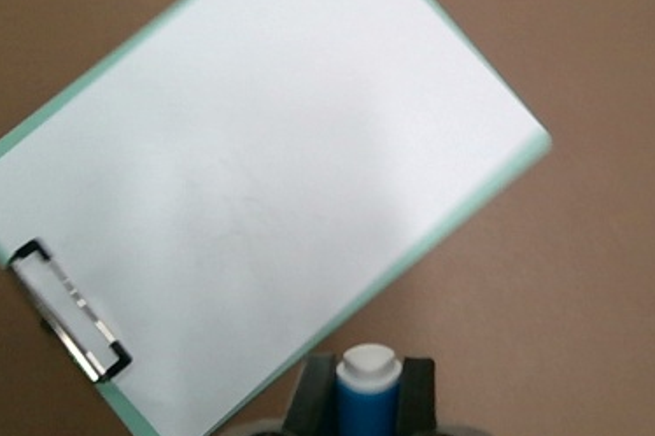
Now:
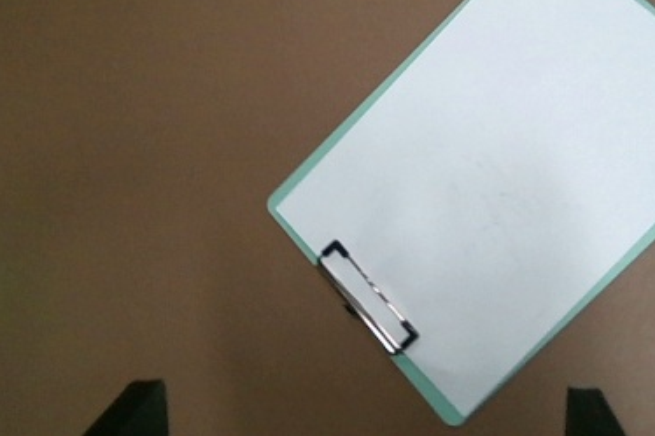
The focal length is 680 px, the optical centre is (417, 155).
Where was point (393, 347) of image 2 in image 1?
[97, 373]
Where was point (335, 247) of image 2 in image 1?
[33, 248]
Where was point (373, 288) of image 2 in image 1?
[79, 301]
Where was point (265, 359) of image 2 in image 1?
out of view
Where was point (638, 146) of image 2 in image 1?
[405, 157]
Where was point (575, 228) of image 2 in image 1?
[327, 244]
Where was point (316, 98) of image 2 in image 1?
[27, 58]
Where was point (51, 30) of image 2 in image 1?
out of view
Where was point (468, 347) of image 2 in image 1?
[190, 375]
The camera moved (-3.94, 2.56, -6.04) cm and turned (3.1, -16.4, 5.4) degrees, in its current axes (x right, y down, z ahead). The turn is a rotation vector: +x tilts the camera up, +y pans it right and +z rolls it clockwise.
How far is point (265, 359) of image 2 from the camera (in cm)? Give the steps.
Match in image 1: out of view, so can't triangulate
Estimated depth ≈ 51.5 cm
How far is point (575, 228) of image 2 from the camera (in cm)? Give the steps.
Match in image 1: (327, 244)
Lens distortion: small
Without the rotation = (327, 244) rotated by (-3.1, 16.4, -5.4) degrees = (534, 281)
Shift in y = 281 - 228 = 53 px
Pixels from centre = 281 - 155 = 126 px
Depth = (focal length · move down - pixels from centre · move ahead) / shift = (680 · 2.56 - 126 · (-6.04)) / 53 = (1740.8 - (-761.04)) / 53 = 2501.84 / 53 = 47.2 cm
